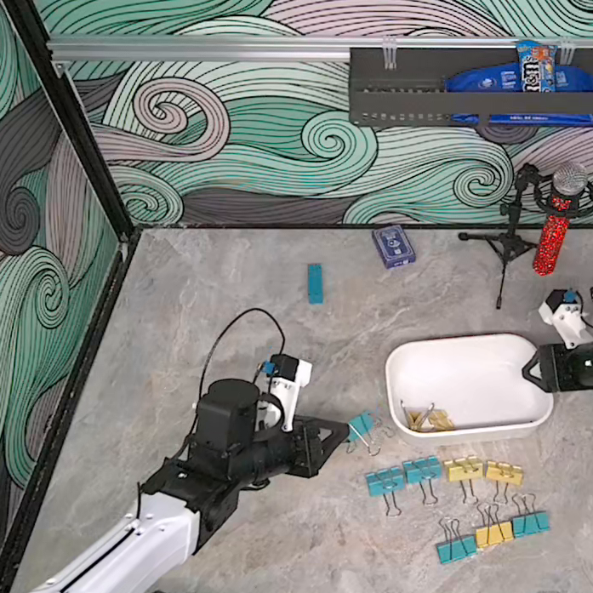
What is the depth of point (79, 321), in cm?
111.3
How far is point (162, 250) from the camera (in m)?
1.200
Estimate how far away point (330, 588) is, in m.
0.811
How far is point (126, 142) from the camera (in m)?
1.134
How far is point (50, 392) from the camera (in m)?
1.023
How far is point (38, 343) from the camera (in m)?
0.988
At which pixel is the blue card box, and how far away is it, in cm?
(396, 248), 118.0 cm
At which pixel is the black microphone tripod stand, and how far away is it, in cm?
(527, 190), 102.5 cm
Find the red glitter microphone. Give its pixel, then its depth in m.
(572, 178), 0.922 m
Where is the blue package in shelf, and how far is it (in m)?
(506, 76), 0.938 m
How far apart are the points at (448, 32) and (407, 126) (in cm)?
18.2
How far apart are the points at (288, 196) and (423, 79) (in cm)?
39.8
